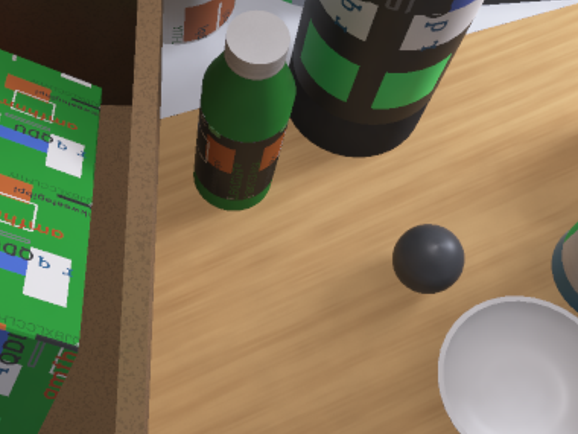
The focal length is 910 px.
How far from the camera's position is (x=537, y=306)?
0.524m

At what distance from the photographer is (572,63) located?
625 millimetres

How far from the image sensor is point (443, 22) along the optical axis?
455 mm

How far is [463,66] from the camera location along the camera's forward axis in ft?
2.009

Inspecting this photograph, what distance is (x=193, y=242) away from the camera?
1.754ft

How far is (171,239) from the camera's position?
53.3cm

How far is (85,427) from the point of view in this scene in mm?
477
